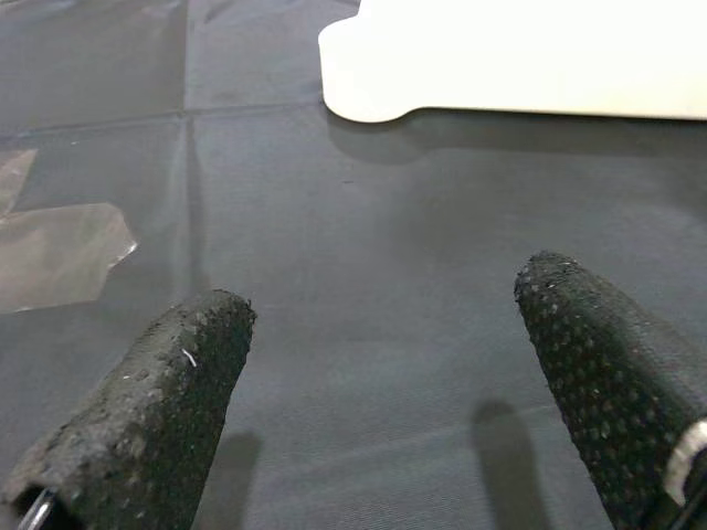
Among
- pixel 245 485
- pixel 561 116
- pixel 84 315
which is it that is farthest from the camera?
pixel 561 116

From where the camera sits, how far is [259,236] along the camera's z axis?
22.0 centimetres

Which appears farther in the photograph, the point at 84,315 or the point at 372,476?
the point at 84,315

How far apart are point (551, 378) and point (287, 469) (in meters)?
0.103

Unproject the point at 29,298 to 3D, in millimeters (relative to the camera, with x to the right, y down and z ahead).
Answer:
(-147, 15, 201)

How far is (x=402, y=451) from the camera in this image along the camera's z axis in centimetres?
15.7

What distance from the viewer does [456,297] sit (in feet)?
0.650

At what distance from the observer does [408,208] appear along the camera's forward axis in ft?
0.764

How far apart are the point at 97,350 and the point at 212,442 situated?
0.439ft

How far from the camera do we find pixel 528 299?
3.70 inches

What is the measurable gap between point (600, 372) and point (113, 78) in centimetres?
35.3

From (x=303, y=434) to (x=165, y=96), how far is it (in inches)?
9.82

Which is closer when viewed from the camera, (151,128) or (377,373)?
(377,373)

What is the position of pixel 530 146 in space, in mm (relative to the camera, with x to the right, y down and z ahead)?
(101, -69, 259)

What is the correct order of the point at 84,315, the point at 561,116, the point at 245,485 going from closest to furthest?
the point at 245,485 → the point at 84,315 → the point at 561,116

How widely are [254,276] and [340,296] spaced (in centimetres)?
4.1

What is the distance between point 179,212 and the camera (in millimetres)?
233

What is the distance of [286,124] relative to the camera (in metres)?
0.280

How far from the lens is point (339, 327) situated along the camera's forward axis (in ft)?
0.616

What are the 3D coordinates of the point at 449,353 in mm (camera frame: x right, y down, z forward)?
(37, 36, 181)

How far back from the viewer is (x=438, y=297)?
0.198m

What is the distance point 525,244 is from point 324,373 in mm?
117

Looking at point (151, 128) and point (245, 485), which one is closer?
point (245, 485)
